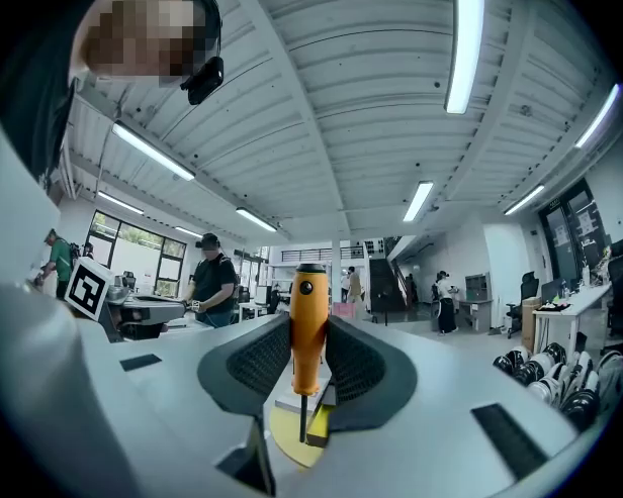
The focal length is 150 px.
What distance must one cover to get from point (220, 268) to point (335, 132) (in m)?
2.148

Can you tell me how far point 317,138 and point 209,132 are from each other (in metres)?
1.417

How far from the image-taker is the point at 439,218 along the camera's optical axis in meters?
3.410

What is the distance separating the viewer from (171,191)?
264.7 cm

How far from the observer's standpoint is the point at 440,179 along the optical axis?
212.4cm

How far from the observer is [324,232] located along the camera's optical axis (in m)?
4.997

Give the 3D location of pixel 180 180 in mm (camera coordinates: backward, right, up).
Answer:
(-2326, -2586, 1345)

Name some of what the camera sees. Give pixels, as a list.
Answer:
- screwdriver [307, 328]

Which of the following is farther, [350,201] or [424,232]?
[424,232]

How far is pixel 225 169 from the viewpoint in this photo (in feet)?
7.194

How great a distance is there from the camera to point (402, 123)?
1.349 metres

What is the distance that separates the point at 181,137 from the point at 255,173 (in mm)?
1264

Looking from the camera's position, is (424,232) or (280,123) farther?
(424,232)

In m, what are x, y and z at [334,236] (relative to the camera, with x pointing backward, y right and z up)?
(-4.828, 0.719, 0.382)

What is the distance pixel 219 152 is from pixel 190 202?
2201 millimetres

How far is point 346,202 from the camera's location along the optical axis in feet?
10.371

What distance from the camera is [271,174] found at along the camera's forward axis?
7.811 ft

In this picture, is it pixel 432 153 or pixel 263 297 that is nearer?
pixel 432 153
